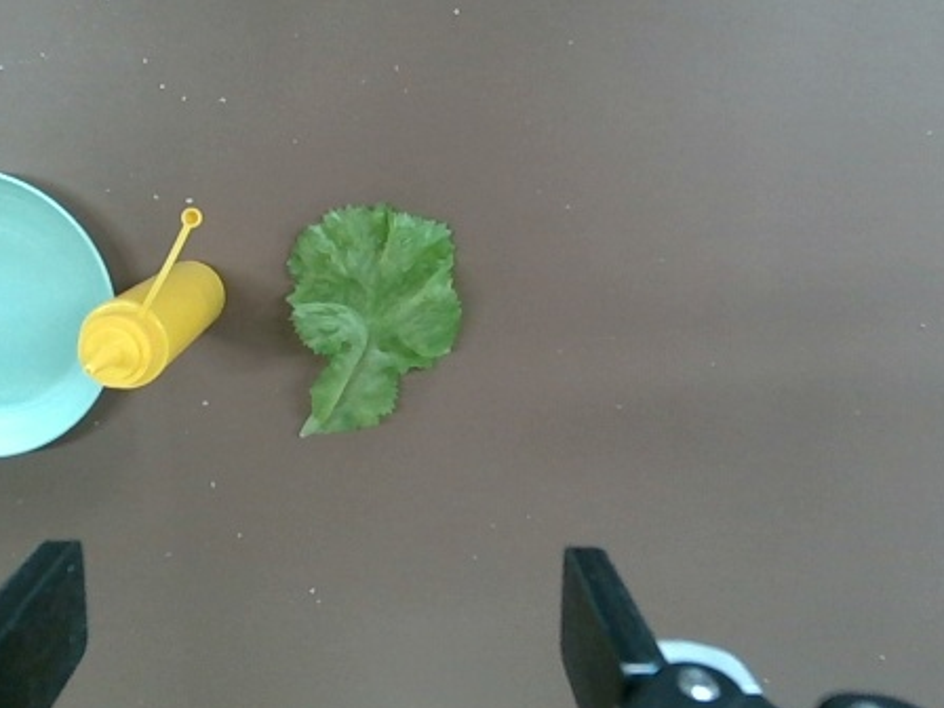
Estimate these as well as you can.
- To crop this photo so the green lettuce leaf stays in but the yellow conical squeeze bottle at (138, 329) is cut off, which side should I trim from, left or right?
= left
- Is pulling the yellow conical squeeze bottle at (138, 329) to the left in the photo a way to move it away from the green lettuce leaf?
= yes
